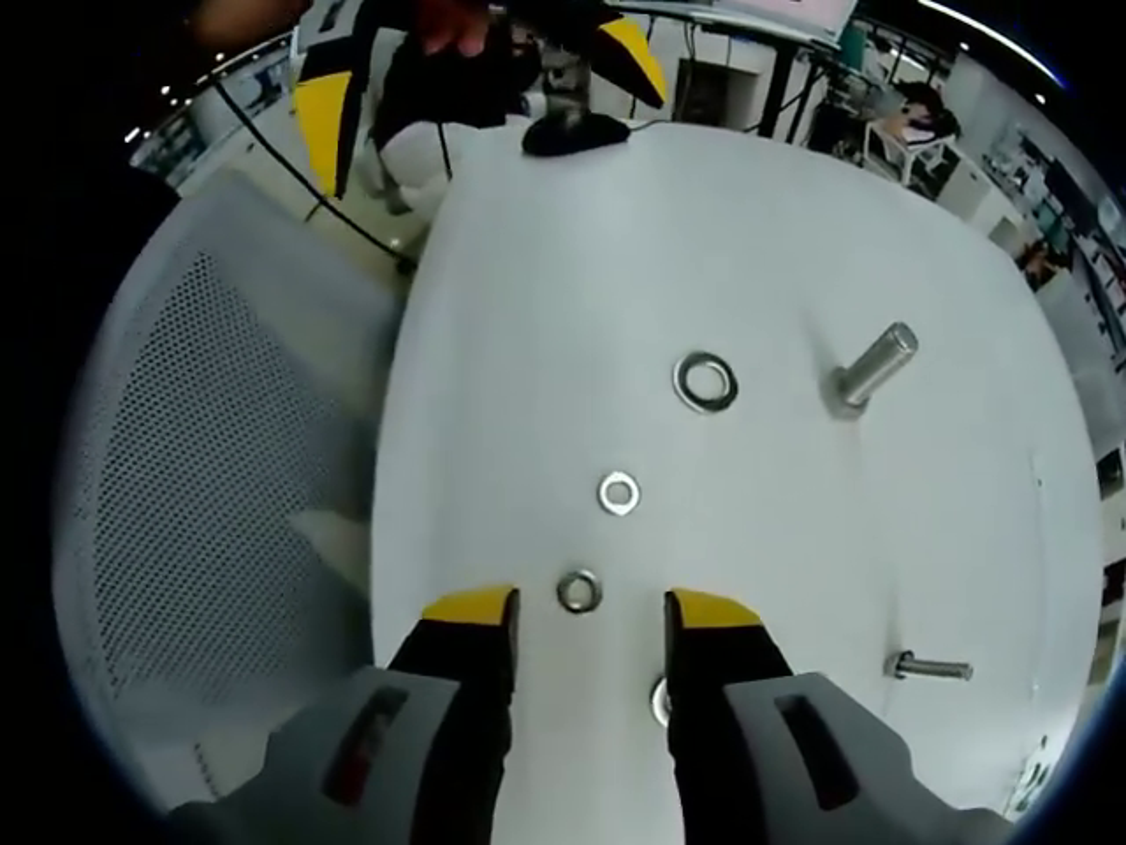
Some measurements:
1. Tell me the width of the small washer at 579,594 in the real world.
I'd say 0.019m.
2. How far away from the viewer does the large upright bolt at 873,367 sit?
That's 0.141m.
3. Estimate how far from the lens the small washer at 579,594 is.
I'd say 0.146m.
